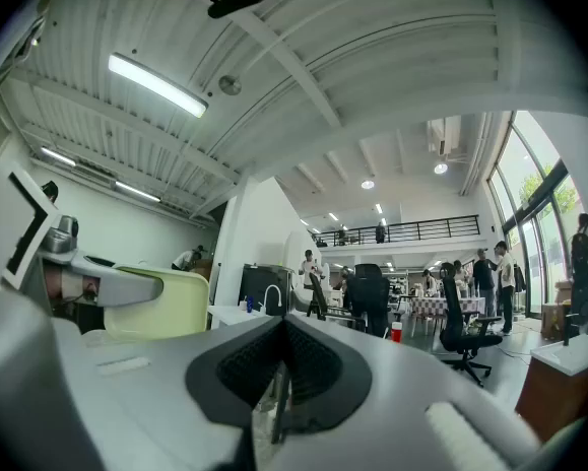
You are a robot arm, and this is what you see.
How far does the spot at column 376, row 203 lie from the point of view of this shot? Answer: 20.2 ft
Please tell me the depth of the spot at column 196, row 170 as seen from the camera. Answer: 7.8 ft
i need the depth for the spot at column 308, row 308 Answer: 5.7 ft
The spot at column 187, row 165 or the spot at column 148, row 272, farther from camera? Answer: the spot at column 187, row 165
